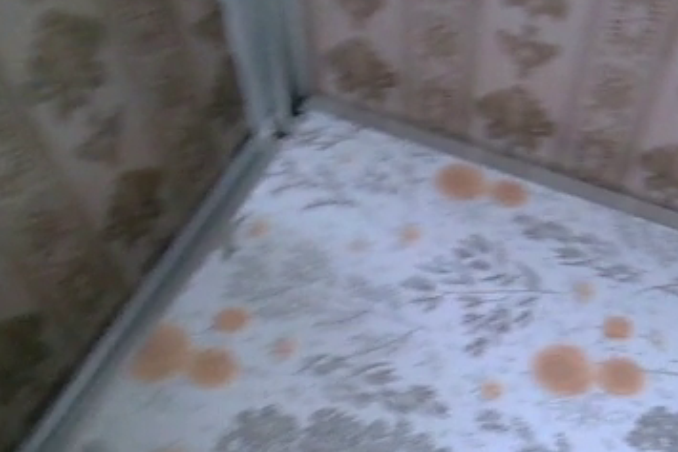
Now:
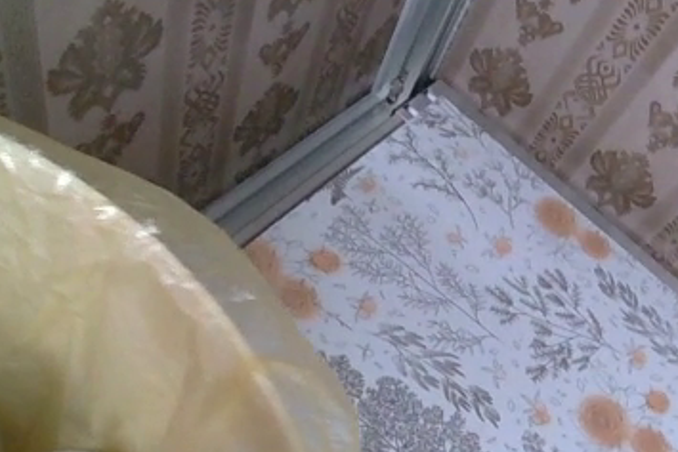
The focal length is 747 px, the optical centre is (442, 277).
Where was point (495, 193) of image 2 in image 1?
[389, 184]
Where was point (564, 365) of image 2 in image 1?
[504, 328]
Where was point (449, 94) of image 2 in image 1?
[323, 104]
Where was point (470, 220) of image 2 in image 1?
[369, 221]
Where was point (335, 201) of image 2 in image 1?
[226, 257]
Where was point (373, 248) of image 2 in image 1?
[275, 289]
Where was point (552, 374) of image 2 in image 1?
[494, 343]
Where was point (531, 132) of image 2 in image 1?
[414, 107]
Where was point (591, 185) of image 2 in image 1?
[492, 135]
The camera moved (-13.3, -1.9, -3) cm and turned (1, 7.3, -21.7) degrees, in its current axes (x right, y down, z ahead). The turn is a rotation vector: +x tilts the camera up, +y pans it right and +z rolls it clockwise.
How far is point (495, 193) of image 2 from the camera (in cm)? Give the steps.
Match in image 1: (389, 184)
Lens distortion: small
Corrected for the turn = (389, 184) rotated by (-1, -7.3, 21.7) degrees = (331, 165)
Disparity in x = 331 − 495 = -164 px
Pixels from centre = 331 − 442 = -111 px
Depth = (focal length × move right − pixels from centre × move ahead) ÷ disparity = (747 × (-13.3) − (-111) × (-3)) ÷ (-164) = (-9935.1 − 333) ÷ (-164) = -10268.1 ÷ (-164) = 62.6 cm
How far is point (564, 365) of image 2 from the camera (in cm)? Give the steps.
Match in image 1: (504, 328)
Lens distortion: small
Corrected for the turn = (504, 328) rotated by (-1, -7.3, 21.7) degrees = (385, 342)
Disparity in x = 385 − 564 = -179 px
Pixels from centre = 385 − 442 = -57 px
Depth = (focal length × move right − pixels from centre × move ahead) ÷ disparity = (747 × (-13.3) − (-57) × (-3)) ÷ (-179) = (-9935.1 − 171) ÷ (-179) = -10106.1 ÷ (-179) = 56.5 cm
